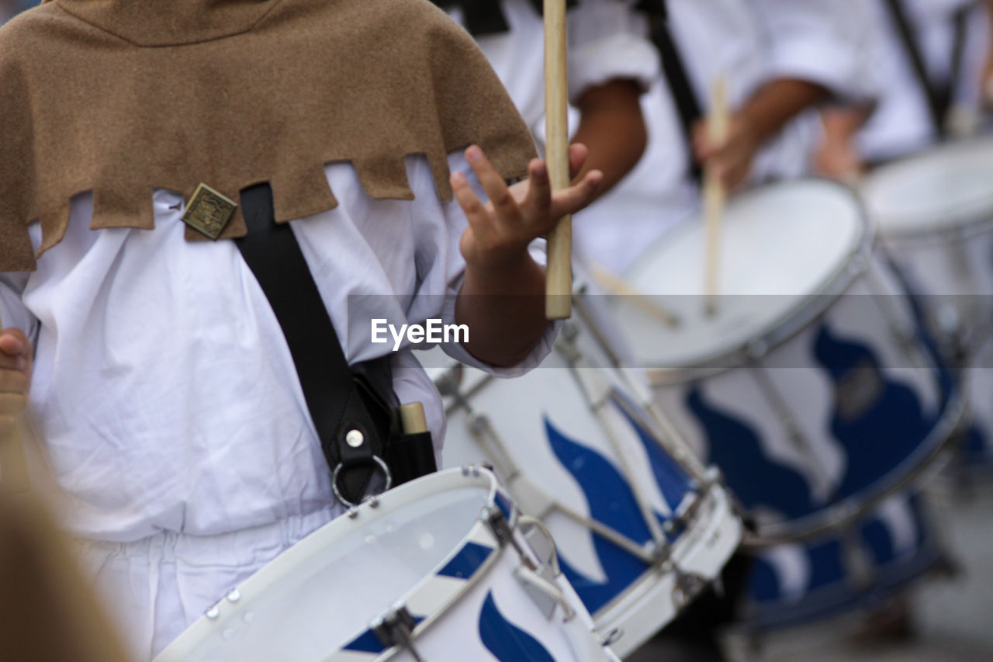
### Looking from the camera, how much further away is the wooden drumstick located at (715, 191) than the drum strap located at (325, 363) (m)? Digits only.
1.25

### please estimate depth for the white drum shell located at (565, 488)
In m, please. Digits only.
1.81

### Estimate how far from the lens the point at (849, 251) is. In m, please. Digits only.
2.39

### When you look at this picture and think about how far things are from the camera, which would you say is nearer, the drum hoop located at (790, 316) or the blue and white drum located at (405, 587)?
blue and white drum

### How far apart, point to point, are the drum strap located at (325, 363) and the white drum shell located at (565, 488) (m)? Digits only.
0.44

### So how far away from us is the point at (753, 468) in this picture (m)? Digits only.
2.45

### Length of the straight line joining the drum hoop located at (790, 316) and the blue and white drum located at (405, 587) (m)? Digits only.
1.04

